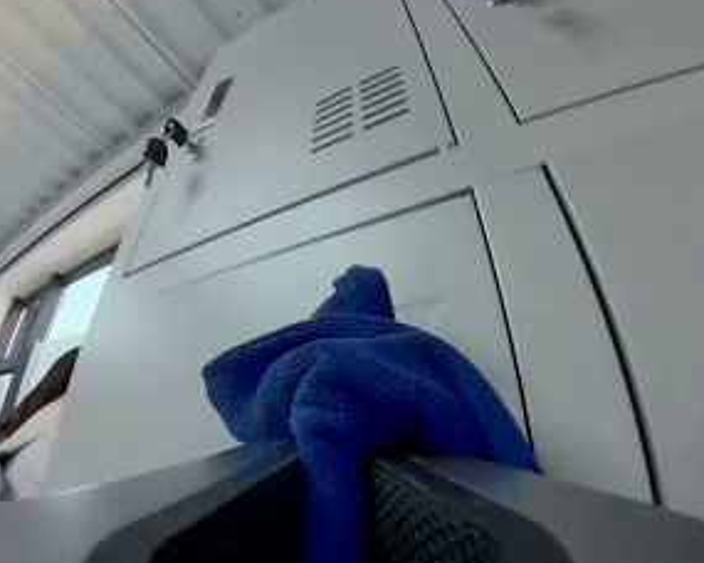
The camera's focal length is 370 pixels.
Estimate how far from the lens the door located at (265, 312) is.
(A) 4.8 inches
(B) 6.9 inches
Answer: B
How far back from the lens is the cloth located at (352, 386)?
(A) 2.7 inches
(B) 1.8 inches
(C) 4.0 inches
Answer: C
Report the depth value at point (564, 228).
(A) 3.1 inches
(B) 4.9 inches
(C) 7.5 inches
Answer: B
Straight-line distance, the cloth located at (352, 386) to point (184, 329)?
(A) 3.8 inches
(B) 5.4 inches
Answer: B
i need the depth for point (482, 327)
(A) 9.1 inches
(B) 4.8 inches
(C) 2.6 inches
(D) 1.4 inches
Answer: B
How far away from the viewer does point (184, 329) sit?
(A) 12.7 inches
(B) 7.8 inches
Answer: B
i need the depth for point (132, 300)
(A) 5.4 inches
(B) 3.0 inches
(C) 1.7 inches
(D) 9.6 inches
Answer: D
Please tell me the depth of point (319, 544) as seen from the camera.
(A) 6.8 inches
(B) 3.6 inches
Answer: B
